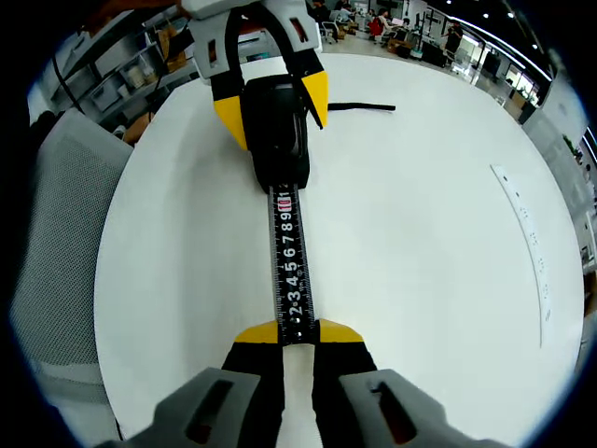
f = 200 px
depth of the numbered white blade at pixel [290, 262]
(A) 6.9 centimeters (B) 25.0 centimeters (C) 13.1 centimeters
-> C
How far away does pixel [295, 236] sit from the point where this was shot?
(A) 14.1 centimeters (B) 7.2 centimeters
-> A
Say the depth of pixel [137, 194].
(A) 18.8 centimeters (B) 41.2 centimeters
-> A
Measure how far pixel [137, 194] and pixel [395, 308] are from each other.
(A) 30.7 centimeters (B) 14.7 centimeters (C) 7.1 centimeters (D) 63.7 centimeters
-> A
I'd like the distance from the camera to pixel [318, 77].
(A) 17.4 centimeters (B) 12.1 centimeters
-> B
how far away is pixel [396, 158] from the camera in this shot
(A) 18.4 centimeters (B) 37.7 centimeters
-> A
